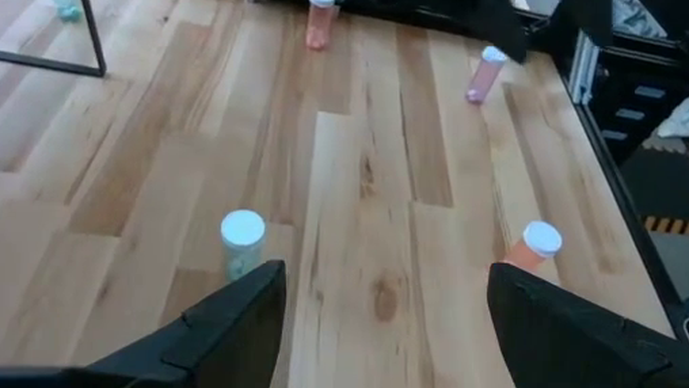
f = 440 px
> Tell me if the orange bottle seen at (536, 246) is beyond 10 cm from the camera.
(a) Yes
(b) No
(a)
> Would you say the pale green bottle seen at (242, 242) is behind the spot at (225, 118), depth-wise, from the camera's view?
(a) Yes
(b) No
(b)
